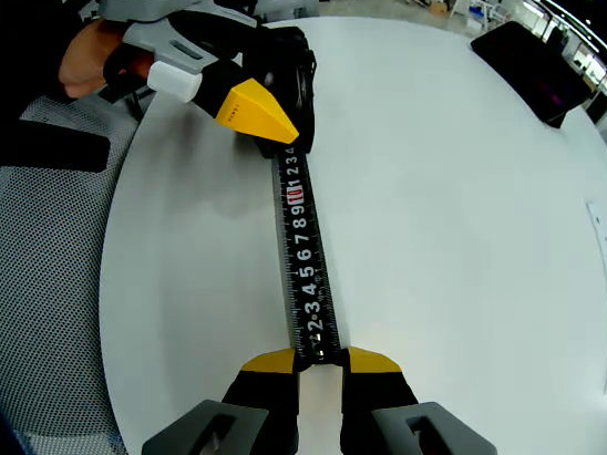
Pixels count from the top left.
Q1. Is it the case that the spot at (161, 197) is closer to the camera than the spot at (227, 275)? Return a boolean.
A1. False

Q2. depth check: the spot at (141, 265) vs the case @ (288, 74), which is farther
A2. spot at (141, 265)

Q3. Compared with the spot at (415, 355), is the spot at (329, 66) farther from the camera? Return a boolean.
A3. True

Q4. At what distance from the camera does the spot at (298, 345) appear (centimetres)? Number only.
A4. 10.7

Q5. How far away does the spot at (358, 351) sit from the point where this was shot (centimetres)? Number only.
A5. 9.6

